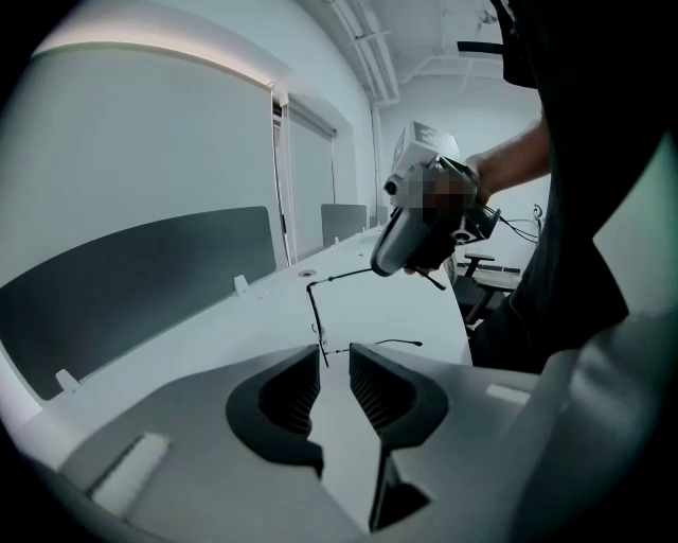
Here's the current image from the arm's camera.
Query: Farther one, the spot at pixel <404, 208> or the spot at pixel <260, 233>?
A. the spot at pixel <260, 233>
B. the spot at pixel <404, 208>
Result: A. the spot at pixel <260, 233>
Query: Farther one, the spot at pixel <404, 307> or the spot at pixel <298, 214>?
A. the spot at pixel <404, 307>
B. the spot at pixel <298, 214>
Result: B. the spot at pixel <298, 214>
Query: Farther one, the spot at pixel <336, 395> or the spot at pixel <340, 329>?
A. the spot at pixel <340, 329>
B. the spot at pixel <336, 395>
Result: A. the spot at pixel <340, 329>
